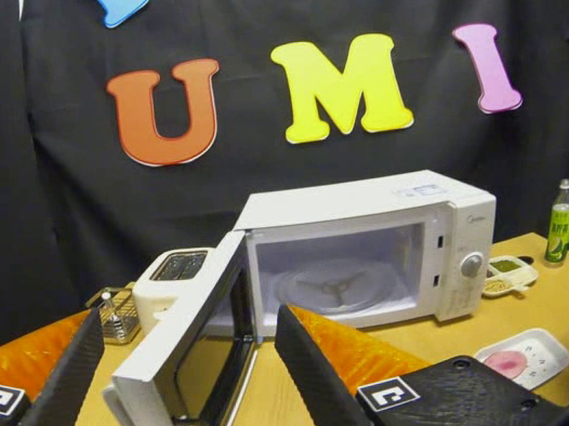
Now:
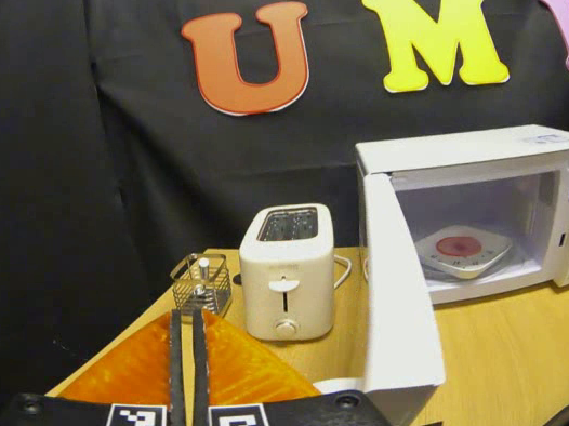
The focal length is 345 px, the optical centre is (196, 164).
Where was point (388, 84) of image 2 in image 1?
[290, 136]
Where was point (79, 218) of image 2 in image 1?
[17, 254]
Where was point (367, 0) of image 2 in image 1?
[276, 54]
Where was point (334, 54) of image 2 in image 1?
[242, 108]
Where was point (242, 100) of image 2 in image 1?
[158, 152]
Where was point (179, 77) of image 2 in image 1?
[104, 129]
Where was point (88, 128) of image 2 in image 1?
[23, 173]
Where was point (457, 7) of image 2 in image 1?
[364, 56]
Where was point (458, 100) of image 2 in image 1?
[360, 146]
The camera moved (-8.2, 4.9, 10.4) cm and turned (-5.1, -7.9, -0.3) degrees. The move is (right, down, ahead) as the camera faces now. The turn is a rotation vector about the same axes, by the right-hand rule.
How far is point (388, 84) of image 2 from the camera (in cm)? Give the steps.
Same point in image 1: (290, 136)
Lens distortion: too large to triangulate
Depth by eye ≈ 66.7 cm
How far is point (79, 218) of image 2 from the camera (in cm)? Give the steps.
Same point in image 1: (17, 254)
Lens distortion: too large to triangulate
Depth by eye ≈ 78.7 cm
